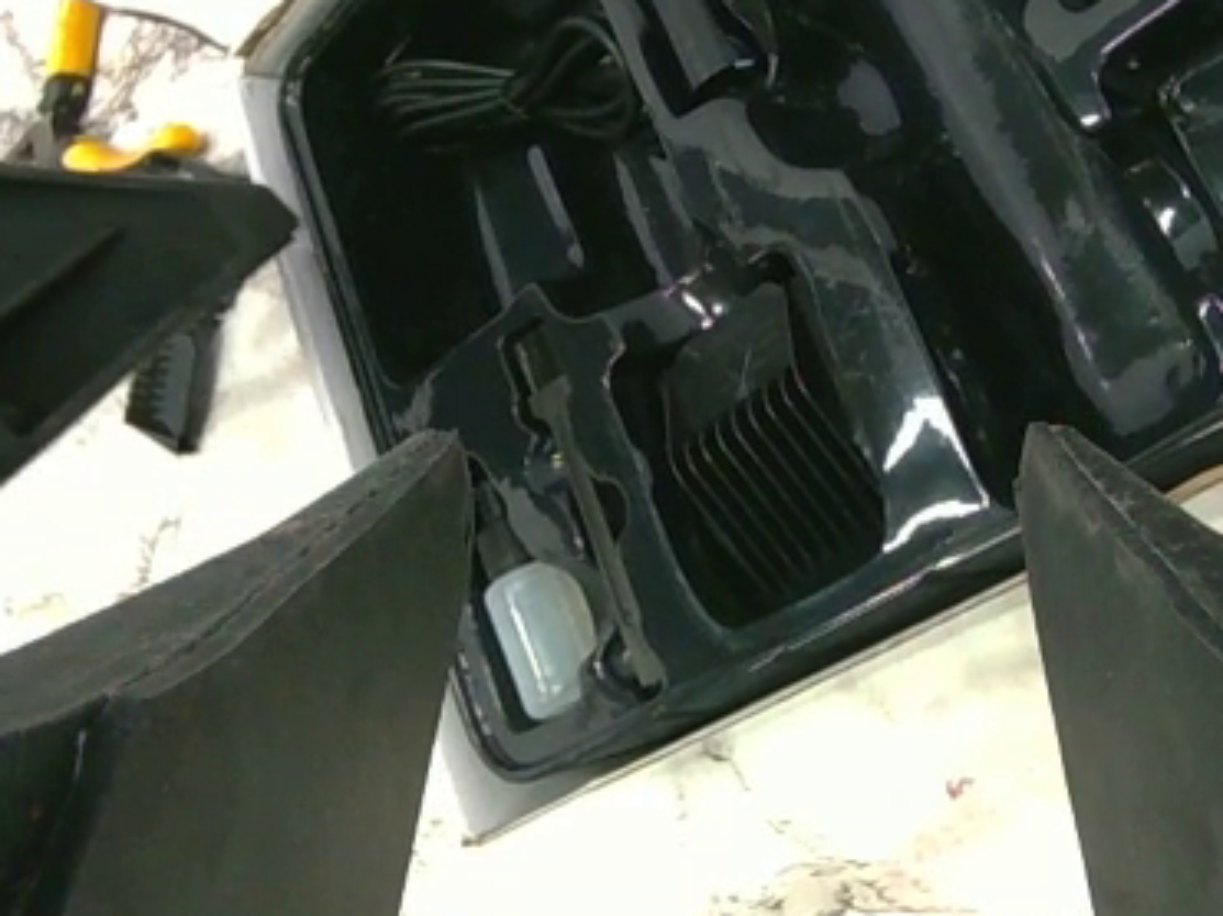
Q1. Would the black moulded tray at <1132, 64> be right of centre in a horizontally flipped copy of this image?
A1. no

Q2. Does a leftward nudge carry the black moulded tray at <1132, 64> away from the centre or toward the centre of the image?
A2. toward the centre

